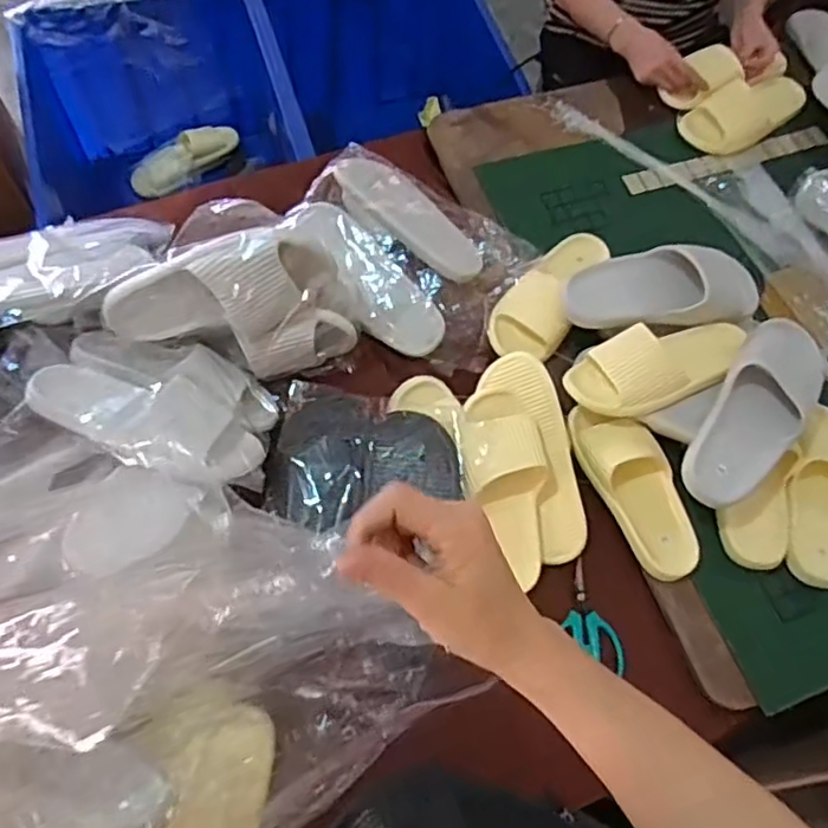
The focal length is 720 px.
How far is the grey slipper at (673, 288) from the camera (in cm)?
99.1
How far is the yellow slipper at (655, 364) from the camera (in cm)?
91.9
